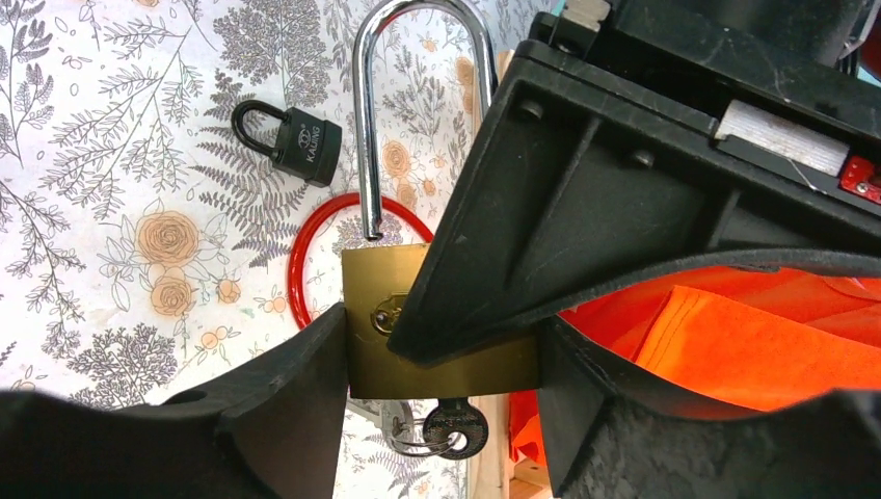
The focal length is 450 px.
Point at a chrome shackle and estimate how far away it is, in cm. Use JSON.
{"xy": [367, 125], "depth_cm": 14.9}
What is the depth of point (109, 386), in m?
0.29
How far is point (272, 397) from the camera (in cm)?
7.5
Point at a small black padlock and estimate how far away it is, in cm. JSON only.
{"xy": [295, 140], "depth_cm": 36.5}
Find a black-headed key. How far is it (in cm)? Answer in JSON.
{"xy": [454, 426], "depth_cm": 13.6}
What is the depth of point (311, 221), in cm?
39.2
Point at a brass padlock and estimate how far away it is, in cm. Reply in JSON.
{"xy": [379, 364], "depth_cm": 13.3}
